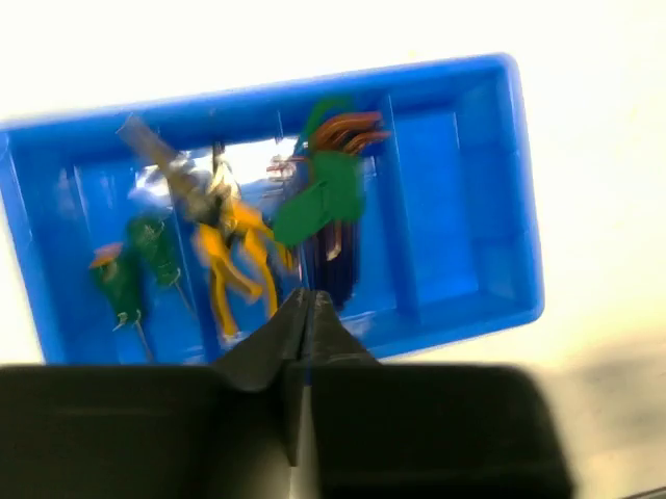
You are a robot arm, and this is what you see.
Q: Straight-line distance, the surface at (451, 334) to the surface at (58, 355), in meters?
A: 0.268 meters
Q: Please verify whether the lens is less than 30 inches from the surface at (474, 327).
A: yes
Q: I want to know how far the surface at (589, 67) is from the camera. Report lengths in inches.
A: 15.2 inches
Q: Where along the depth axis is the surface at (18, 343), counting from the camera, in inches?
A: 12.9 inches
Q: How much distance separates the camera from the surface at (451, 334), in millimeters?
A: 300 millimeters
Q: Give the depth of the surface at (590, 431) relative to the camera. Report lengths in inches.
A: 16.9 inches
